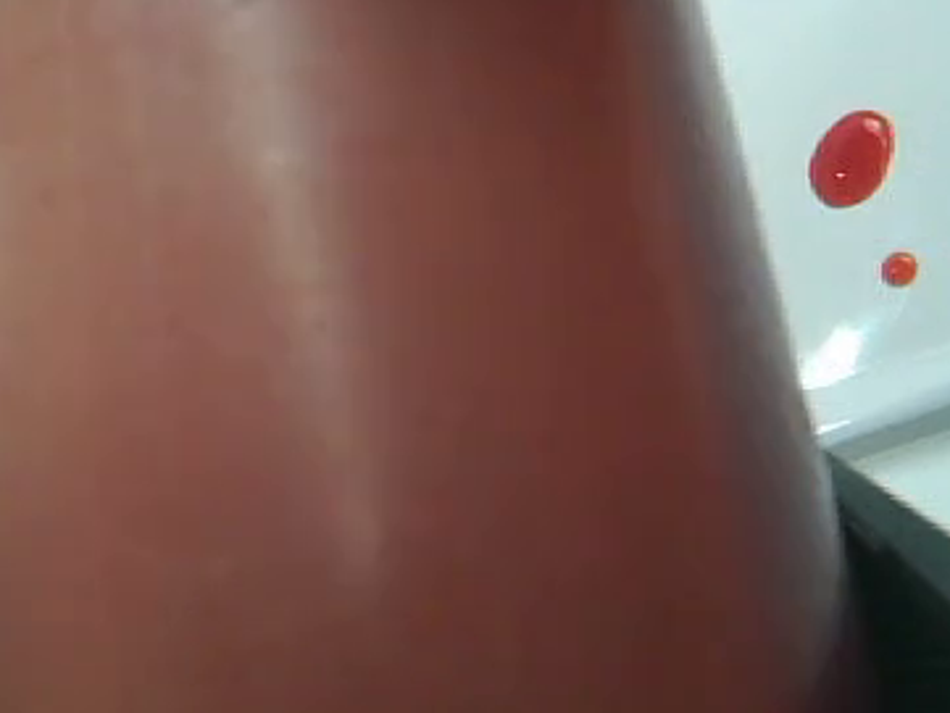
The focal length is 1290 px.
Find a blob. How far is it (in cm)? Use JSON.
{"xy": [851, 153], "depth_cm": 41.8}
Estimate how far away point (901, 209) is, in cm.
40.1
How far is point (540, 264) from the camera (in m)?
0.081
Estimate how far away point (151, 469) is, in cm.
7.8
